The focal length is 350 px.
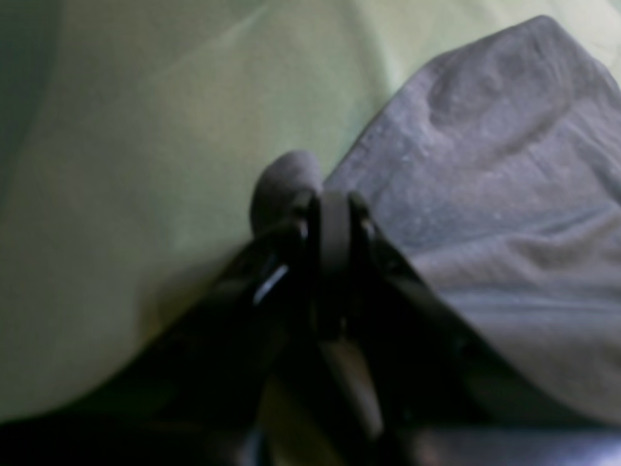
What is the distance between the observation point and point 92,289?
17.5 cm

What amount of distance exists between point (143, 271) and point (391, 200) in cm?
15.2

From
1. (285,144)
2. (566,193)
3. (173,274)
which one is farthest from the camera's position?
(566,193)

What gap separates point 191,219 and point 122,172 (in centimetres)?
4.5

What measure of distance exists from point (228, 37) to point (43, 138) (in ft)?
0.426

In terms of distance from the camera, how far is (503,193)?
255 millimetres

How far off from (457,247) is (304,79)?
15.6cm

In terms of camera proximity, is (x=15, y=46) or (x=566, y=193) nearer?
(x=15, y=46)

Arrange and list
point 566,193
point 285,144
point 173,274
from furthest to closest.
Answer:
1. point 566,193
2. point 285,144
3. point 173,274

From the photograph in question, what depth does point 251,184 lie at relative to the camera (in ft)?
0.695

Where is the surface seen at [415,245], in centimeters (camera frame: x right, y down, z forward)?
(6.8, 0.8, 22.4)

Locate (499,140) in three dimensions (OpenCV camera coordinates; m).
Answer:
(0.148, -0.072, 0.271)

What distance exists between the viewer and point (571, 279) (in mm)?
245

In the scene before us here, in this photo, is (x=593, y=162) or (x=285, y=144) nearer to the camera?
(x=285, y=144)

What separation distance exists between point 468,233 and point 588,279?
102 mm

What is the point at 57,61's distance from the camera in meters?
0.206

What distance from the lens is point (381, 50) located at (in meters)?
0.271

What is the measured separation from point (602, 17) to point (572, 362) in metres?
0.374

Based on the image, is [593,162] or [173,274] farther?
[593,162]

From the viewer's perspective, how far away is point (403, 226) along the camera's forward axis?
0.743ft

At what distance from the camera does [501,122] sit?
27.8 centimetres

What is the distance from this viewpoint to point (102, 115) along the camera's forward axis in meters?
0.203

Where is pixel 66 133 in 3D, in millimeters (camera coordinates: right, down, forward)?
(-133, -54, 195)
